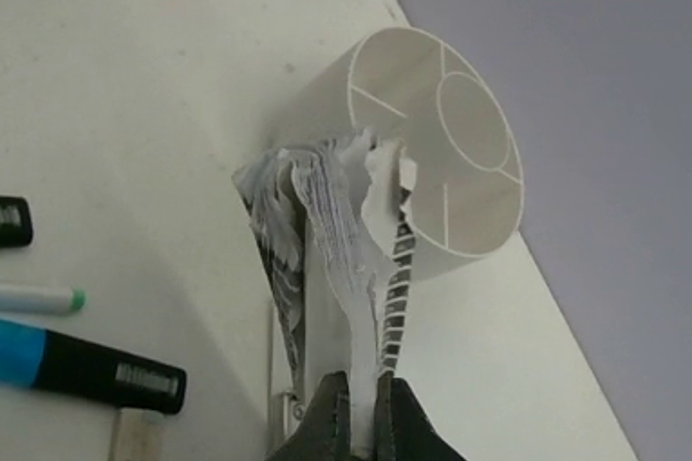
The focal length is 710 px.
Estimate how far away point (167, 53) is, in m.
0.420
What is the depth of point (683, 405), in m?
0.594
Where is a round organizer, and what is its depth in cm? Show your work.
Pixel: (443, 150)
Opposite edges: (331, 66), (511, 235)
Span in the image = sqrt((511 - 331)^2 + (235 - 66)^2) = 247 px
Physical span ≈ 14.9 cm
Distance = focal length * physical span / span in the image = 710 * 14.9 / 247 = 42.8 cm
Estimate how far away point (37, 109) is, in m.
0.356
